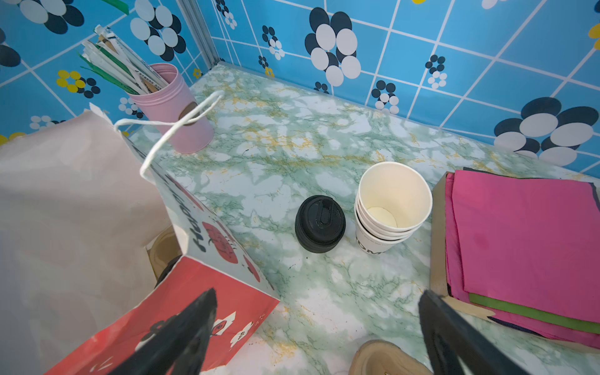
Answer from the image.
Which half of the picture (left or right) would you mask so that the part of the pink paper at (551, 331) stays visible?
=> Left.
Would the pink paper at (551, 331) be right of centre in a horizontally flipped copy of this image?
=> No.
